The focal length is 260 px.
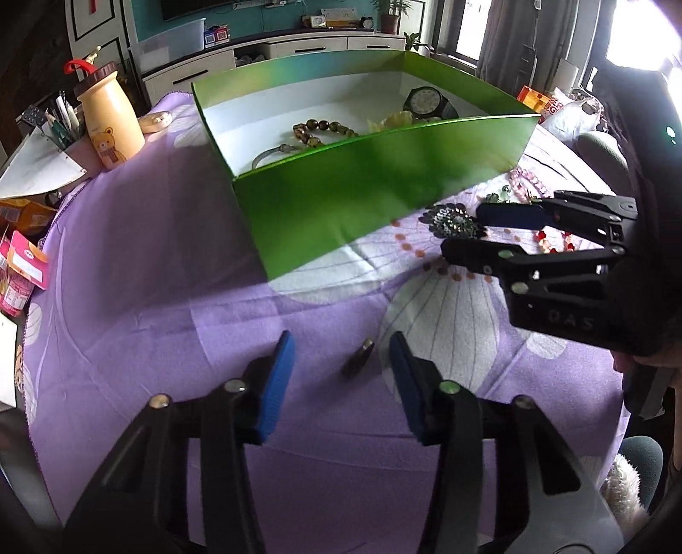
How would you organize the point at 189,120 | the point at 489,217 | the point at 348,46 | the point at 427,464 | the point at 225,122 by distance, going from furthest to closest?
the point at 348,46, the point at 189,120, the point at 225,122, the point at 489,217, the point at 427,464

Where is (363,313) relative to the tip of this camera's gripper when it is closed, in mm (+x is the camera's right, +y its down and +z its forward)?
(12, -12, 6)

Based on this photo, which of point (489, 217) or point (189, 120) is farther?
point (189, 120)

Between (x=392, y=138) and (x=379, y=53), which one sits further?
(x=379, y=53)

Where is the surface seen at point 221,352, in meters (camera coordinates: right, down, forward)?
(-0.062, 0.043, 0.121)

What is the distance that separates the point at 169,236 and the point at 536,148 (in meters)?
0.455

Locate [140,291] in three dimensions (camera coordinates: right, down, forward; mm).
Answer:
(-133, 14, 136)

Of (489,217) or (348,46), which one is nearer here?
(489,217)

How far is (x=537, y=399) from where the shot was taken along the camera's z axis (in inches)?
4.23

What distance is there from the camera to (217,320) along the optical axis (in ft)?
0.426

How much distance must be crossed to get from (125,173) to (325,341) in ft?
0.979

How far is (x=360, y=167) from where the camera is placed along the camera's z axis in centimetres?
11.3

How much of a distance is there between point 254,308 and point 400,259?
9.0 cm

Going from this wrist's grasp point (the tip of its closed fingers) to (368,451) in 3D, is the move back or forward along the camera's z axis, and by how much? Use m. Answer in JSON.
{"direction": "back", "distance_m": 0.031}

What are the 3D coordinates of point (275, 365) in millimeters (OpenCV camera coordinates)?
(-24, 36, 92)

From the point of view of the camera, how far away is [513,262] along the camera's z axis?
100 millimetres

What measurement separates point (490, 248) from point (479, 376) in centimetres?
6.9

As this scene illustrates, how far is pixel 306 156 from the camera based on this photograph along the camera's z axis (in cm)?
9.3

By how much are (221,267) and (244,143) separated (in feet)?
0.479

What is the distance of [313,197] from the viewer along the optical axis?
0.113 m

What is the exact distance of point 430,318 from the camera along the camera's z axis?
0.137m

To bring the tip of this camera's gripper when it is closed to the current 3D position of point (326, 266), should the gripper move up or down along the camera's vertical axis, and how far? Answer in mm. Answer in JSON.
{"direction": "up", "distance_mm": 37}

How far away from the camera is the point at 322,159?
98mm

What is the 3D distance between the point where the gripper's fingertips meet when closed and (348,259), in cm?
4.8

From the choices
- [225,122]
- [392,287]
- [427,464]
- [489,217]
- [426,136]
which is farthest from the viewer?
[225,122]

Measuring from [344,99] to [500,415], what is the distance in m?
0.348

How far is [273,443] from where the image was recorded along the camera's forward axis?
0.099m
